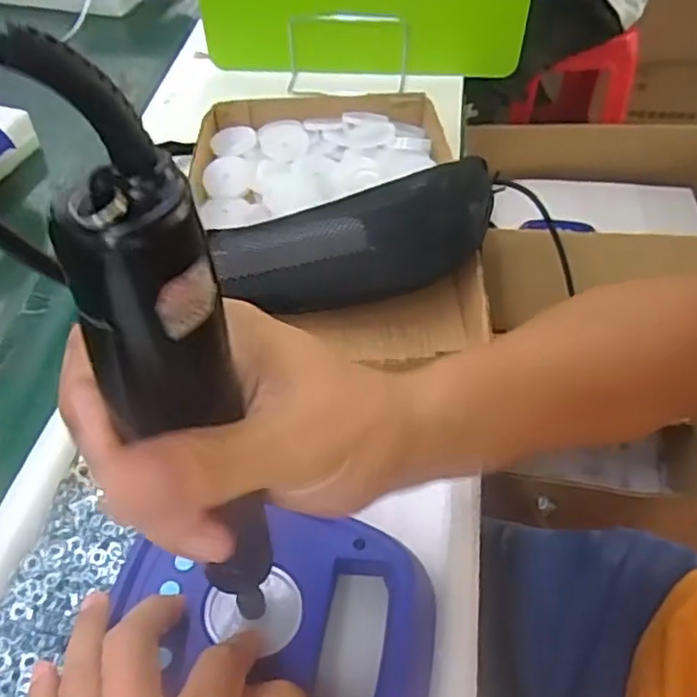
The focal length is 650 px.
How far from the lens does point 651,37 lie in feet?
5.76

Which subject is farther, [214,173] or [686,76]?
[686,76]

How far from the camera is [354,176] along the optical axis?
0.67 meters

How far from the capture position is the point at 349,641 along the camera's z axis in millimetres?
350

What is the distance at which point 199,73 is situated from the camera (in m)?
0.87

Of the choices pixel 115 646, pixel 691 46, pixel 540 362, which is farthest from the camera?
pixel 691 46

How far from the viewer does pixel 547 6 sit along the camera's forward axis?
1374 mm

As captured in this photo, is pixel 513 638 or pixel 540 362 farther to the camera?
pixel 513 638

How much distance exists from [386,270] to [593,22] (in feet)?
3.77

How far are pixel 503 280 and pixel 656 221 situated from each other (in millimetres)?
515

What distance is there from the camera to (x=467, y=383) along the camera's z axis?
29.4 cm

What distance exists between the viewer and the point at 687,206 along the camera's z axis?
1478 mm

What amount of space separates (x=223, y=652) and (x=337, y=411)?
0.13 meters

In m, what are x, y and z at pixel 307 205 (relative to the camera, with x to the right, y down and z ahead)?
(-0.041, -0.134, 0.630)

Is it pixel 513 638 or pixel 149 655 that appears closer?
pixel 149 655

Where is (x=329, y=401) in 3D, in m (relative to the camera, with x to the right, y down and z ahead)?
(-0.007, 0.019, 0.226)

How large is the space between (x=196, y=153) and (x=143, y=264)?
0.60m

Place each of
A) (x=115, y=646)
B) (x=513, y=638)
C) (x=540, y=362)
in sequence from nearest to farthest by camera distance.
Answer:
(x=115, y=646) < (x=540, y=362) < (x=513, y=638)

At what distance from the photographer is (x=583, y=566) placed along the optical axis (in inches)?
23.05

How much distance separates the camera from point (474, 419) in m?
0.29

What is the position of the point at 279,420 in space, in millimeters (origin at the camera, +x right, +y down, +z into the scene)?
(-24, 25, 216)

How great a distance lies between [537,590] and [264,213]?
0.44 m

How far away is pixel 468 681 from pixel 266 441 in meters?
0.22
